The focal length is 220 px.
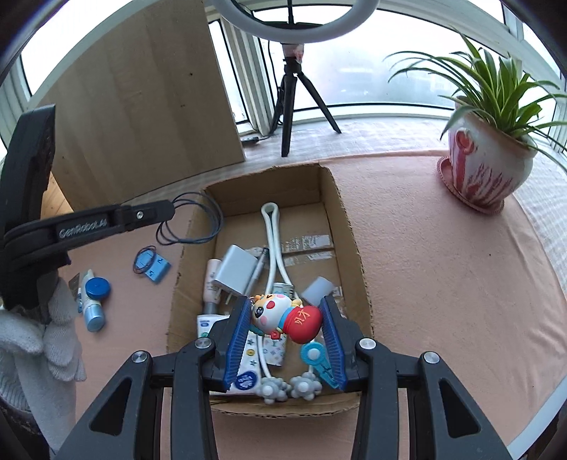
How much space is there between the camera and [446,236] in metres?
0.24

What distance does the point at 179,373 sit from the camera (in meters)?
0.06

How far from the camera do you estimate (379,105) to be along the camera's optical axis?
458 millimetres

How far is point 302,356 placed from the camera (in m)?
0.17

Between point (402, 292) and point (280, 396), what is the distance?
0.545 feet

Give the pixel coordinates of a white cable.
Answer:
(273, 241)

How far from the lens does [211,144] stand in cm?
37.9

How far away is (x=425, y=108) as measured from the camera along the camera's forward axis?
1.456 feet

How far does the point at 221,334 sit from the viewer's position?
0.09 metres

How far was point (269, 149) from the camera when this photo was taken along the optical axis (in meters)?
0.42

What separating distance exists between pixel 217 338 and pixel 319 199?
252 mm

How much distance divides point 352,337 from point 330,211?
197 mm

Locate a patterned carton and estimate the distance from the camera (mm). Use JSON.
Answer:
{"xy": [248, 357], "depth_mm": 172}

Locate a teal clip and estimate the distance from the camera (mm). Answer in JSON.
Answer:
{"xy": [317, 361], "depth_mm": 164}

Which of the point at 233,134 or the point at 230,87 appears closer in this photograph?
the point at 233,134

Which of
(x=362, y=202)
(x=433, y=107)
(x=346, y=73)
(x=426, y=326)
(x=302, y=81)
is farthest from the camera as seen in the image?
(x=433, y=107)

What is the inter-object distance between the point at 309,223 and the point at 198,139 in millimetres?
282

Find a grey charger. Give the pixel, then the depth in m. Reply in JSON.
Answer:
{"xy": [234, 271], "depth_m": 0.230}

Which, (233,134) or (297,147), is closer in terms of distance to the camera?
(233,134)

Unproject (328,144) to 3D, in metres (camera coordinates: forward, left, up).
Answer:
(0.406, -0.089, 0.205)

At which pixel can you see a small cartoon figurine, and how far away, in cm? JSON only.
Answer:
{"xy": [284, 315], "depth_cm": 11.2}

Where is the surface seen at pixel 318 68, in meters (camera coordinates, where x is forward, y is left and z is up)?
(0.389, -0.081, 0.421)
